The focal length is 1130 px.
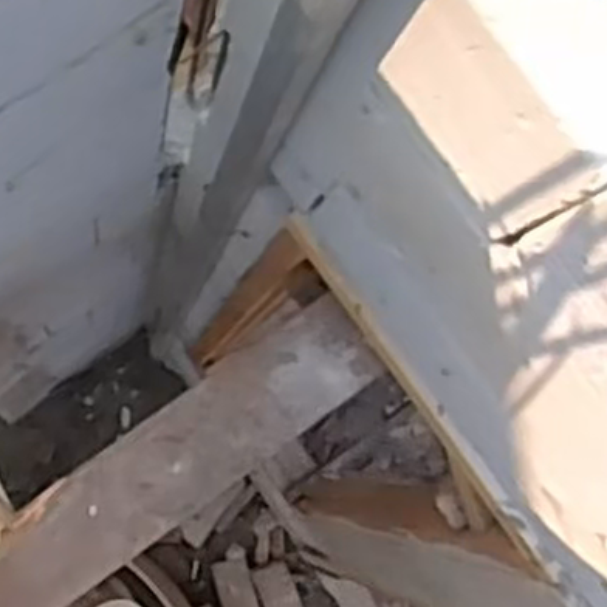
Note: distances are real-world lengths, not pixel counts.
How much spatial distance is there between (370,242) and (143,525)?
455 millimetres

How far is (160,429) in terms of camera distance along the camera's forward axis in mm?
1330

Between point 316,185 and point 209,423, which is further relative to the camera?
point 209,423

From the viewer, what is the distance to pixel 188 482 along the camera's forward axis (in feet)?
4.28

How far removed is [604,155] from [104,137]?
2.164 ft

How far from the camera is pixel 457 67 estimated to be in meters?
0.74

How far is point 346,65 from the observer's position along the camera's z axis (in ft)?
2.88

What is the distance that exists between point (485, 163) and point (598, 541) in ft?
1.51

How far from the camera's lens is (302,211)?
3.985 feet

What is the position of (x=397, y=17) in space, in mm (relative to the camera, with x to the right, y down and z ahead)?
(62, -192, 768)

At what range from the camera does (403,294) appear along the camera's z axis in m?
1.11

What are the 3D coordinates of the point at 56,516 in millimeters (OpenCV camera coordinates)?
(-288, 249, 1294)

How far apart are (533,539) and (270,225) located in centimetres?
50.9

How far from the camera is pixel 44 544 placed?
1287 mm

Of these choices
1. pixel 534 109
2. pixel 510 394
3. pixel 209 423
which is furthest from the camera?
pixel 209 423

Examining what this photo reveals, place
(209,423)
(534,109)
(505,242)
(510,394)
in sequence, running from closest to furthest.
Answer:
(534,109) → (505,242) → (510,394) → (209,423)

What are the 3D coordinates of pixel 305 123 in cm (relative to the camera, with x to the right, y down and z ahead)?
(0.2, -16.6, 104.1)

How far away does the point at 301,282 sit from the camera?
1.36 metres

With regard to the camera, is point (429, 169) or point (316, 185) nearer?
point (429, 169)

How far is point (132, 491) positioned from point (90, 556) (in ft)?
0.29

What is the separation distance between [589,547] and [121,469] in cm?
53.2

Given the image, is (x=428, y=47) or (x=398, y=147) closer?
(x=428, y=47)

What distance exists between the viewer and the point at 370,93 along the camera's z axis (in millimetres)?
872
